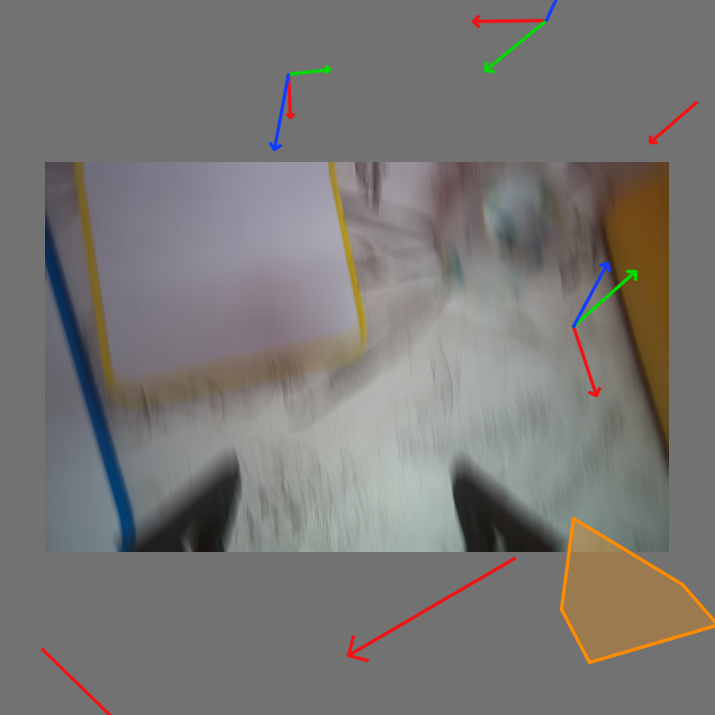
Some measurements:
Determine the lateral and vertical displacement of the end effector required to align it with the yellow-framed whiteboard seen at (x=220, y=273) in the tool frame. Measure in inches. 4.3 in left; 2.3 in up
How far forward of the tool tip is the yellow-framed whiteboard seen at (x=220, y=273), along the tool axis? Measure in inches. 5.4 in
